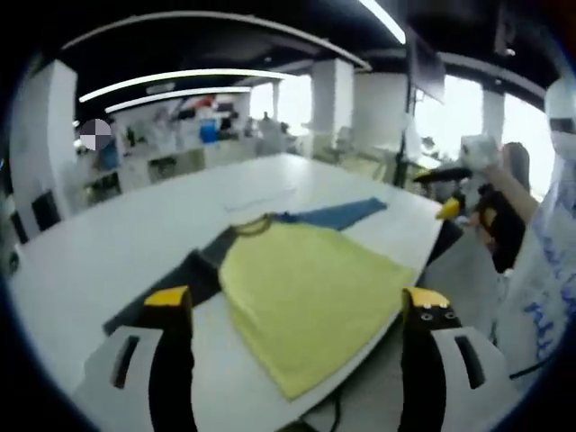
> How far is pixel 186,214 located from pixel 365,112 (feet)? Roughly is fine.
I get 17 ft.
> depth of pixel 279,105
Report lengths in feet. Roughly is fine.
About 17 ft.
> Looking from the camera, how much further away is pixel 295,49 than pixel 337,265 (feet)? Roughly is fine.
By about 9 ft.
